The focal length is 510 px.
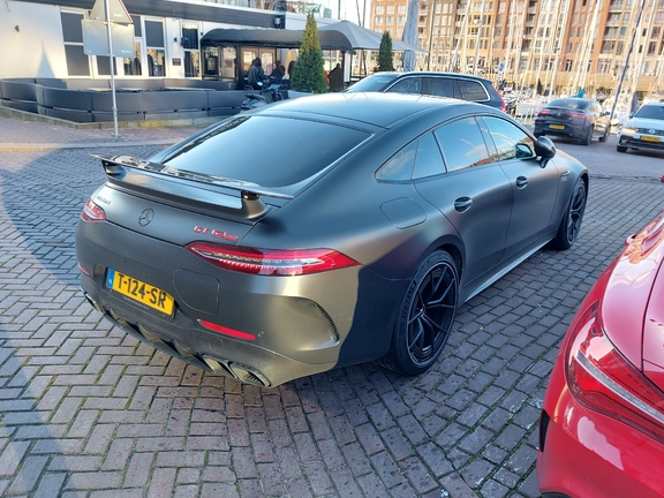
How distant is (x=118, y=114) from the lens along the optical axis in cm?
1363

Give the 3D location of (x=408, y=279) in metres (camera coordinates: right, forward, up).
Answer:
(0.43, 2.85, -0.17)

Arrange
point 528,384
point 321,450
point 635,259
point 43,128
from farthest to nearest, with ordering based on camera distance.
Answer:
point 43,128 > point 528,384 > point 321,450 > point 635,259

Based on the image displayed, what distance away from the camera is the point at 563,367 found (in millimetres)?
1869

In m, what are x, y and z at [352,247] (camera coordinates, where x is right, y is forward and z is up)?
(0.10, 2.51, 0.01)

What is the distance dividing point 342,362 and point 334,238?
68 centimetres

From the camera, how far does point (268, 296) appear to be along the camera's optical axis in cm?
229

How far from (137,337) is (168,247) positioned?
2.38 feet

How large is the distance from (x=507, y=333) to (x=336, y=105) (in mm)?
2098

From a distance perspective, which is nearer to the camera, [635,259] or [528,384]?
[635,259]

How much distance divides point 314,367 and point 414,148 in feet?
4.88

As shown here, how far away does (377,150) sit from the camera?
9.64 ft

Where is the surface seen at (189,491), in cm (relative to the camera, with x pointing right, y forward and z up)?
(-64, 230, -109)

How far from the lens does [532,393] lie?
3106 millimetres

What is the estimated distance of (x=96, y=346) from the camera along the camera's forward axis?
11.2ft

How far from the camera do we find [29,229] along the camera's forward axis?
5609mm

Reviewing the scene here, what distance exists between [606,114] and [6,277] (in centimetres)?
2099

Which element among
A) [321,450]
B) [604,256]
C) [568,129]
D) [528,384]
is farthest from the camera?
[568,129]

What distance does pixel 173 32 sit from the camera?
2272cm

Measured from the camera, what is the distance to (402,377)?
321cm

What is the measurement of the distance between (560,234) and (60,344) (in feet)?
15.8

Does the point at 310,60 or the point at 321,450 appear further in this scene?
the point at 310,60

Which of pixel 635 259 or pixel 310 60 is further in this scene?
pixel 310 60
